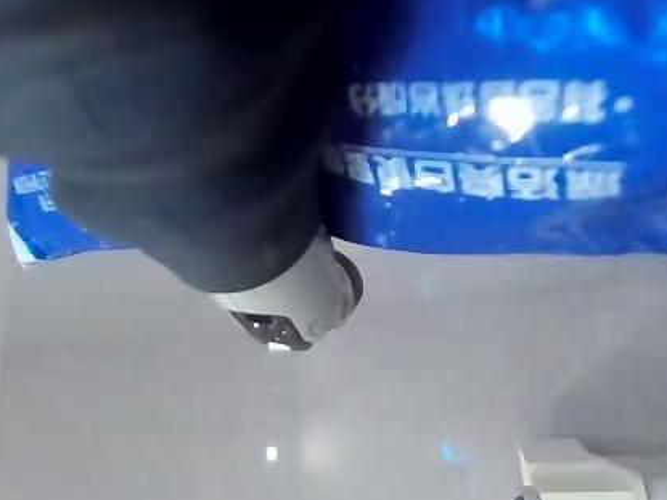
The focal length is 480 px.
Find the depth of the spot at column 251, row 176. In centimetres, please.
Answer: In camera coordinates, the spot at column 251, row 176 has a depth of 7.1cm.
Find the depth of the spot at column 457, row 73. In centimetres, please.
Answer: In camera coordinates, the spot at column 457, row 73 has a depth of 7.3cm.
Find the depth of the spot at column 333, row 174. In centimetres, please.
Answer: In camera coordinates, the spot at column 333, row 174 has a depth of 8.0cm.
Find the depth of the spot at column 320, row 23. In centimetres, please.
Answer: In camera coordinates, the spot at column 320, row 23 has a depth of 6.8cm.
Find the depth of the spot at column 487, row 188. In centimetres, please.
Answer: In camera coordinates, the spot at column 487, row 188 has a depth of 7.4cm.
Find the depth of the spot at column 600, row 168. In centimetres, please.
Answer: In camera coordinates, the spot at column 600, row 168 has a depth of 7.0cm.
